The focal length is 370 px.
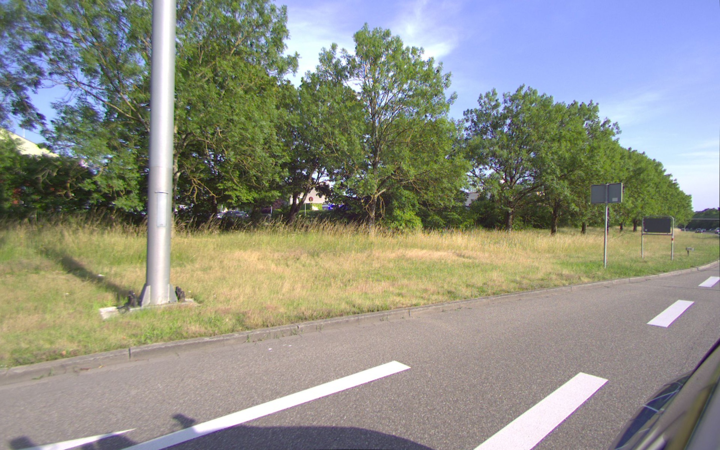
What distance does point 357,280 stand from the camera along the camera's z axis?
28.0 ft

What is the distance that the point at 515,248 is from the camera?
58.5 ft

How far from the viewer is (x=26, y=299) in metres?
6.32

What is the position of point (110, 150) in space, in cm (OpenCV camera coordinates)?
(-713, -197, 1085)

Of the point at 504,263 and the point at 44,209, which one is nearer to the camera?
the point at 504,263

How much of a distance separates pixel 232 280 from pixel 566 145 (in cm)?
2568

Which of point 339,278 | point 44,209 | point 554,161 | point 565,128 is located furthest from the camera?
point 554,161

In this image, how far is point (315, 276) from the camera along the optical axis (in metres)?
8.97

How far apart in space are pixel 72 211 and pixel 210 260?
16533 mm

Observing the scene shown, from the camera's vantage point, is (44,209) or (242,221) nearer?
(44,209)

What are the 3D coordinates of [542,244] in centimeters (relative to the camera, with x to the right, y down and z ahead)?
(966, 119, 1917)

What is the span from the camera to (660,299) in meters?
7.61

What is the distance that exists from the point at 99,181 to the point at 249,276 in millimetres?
4730

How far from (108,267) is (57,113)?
8.14m

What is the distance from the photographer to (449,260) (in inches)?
500

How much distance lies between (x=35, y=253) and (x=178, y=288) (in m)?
4.39

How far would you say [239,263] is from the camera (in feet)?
32.6

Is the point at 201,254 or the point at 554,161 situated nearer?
the point at 201,254

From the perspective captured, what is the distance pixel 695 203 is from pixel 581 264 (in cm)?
7683

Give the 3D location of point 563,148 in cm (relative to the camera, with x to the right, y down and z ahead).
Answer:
(1436, -480, 2563)

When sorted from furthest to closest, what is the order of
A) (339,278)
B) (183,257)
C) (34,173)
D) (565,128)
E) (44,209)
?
(565,128)
(44,209)
(34,173)
(183,257)
(339,278)

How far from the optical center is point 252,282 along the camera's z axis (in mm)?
7873

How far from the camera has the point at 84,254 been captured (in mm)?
9376
